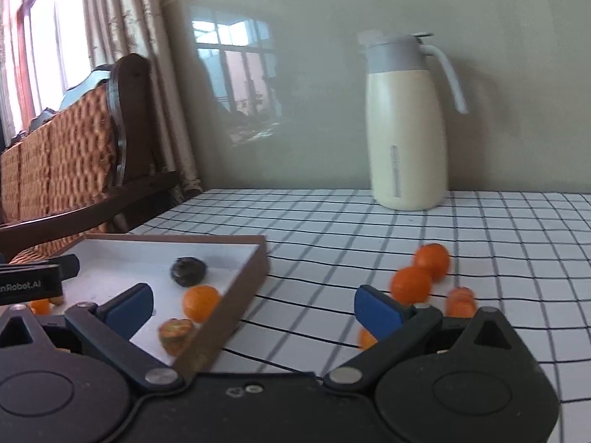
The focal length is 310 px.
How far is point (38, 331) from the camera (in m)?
0.063
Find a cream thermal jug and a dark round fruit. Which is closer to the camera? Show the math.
Cream thermal jug: at (405, 120), depth ≈ 40.9 cm
Dark round fruit: at (189, 271), depth ≈ 35.8 cm
Depths: 35.8 < 40.9
Answer: dark round fruit
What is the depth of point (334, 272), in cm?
34.3
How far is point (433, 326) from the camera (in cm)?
7.2
